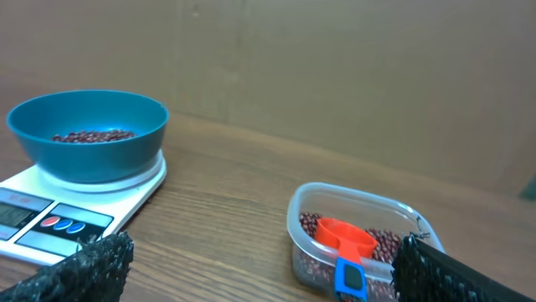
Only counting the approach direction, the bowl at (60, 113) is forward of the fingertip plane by two hundred eighty-three millimetres.
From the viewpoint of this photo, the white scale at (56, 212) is two hundred ninety-one millimetres away.
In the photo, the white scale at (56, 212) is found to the left of the gripper.
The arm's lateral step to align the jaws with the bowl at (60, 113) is two hundred eighty-four millimetres to the left.
